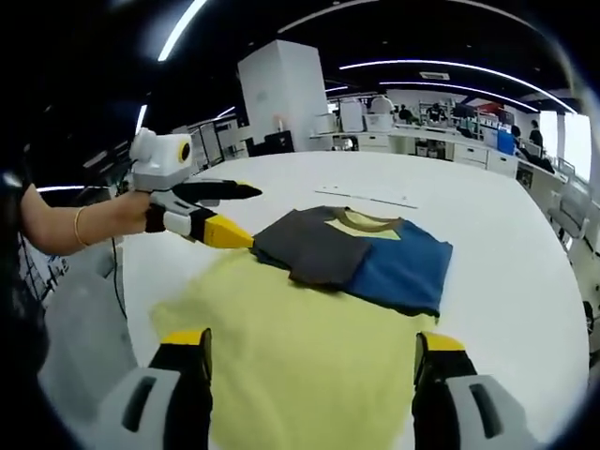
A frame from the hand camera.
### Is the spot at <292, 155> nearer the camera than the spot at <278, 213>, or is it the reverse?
The spot at <278, 213>

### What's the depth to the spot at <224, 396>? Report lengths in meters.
0.142m

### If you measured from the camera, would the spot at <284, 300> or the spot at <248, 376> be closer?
The spot at <248, 376>

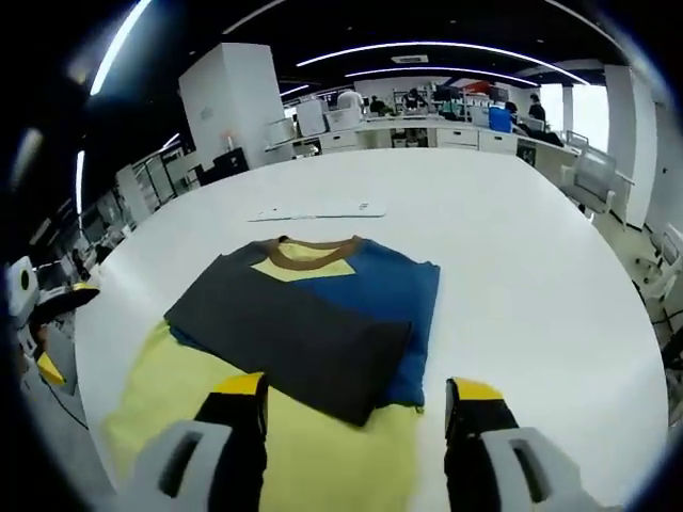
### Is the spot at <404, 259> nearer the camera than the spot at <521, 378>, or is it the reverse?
The spot at <521, 378>

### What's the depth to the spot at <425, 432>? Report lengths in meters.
0.121m

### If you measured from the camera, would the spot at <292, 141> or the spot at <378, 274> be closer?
The spot at <378, 274>

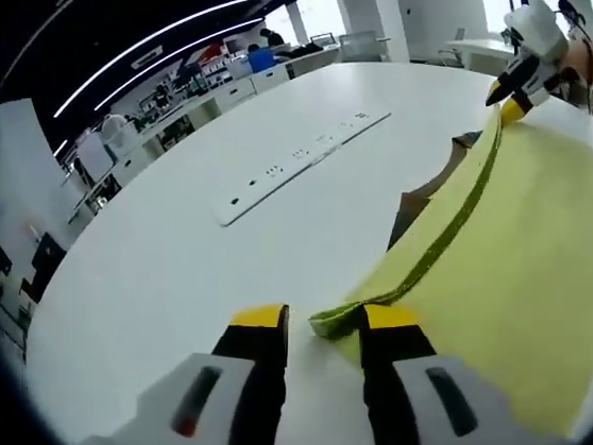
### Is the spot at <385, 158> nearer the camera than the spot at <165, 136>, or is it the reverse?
The spot at <385, 158>

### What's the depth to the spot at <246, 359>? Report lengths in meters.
0.070m

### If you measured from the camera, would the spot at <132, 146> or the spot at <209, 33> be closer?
The spot at <132, 146>

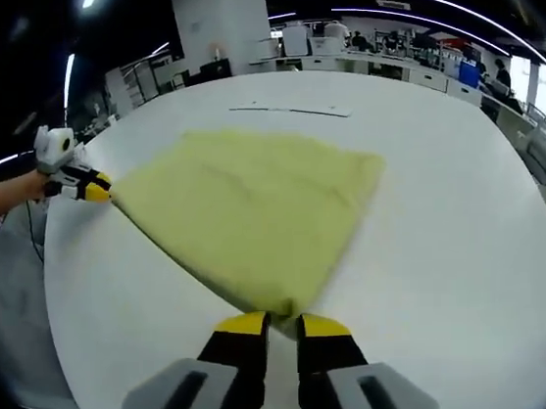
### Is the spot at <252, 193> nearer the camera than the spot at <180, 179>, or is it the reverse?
The spot at <252, 193>

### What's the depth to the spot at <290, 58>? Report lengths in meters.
1.921m

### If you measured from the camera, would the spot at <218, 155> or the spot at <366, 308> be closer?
The spot at <366, 308>

